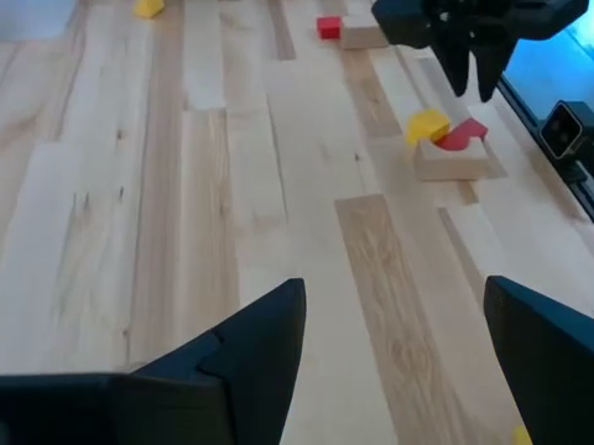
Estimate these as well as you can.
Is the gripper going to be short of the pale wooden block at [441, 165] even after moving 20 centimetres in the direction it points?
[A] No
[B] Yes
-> B
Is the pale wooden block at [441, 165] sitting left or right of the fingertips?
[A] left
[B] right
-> B
